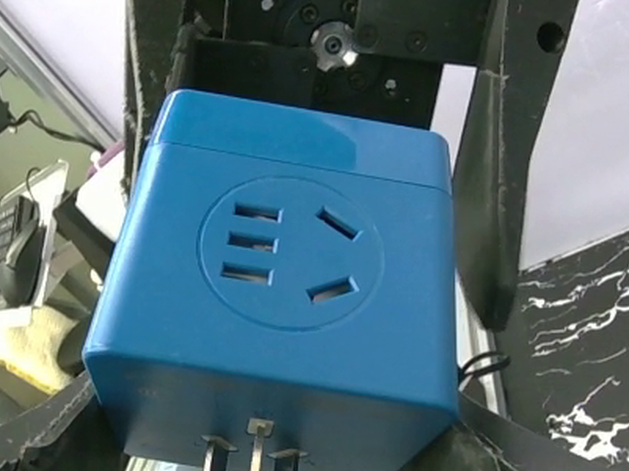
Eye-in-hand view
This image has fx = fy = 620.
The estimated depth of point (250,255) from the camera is 10.0 centimeters.
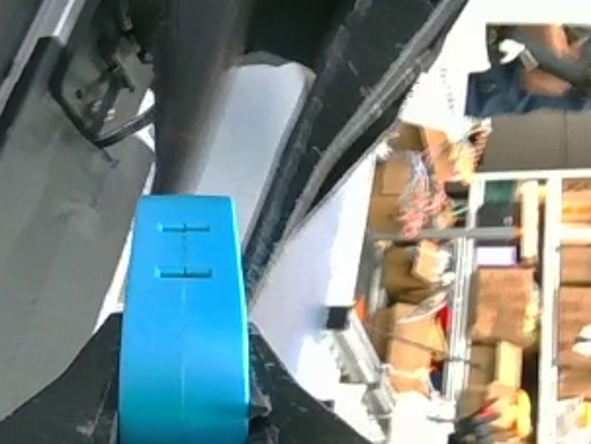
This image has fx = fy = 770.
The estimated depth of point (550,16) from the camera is 42.9 centimeters.
